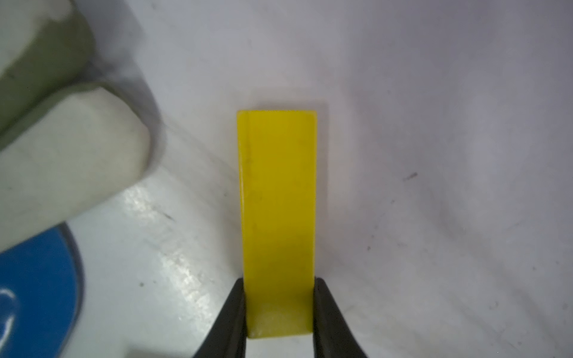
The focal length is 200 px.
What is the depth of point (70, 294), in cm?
8.8
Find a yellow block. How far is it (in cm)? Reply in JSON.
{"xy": [277, 134], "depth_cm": 7.4}
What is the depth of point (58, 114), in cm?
6.8
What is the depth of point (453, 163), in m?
0.10
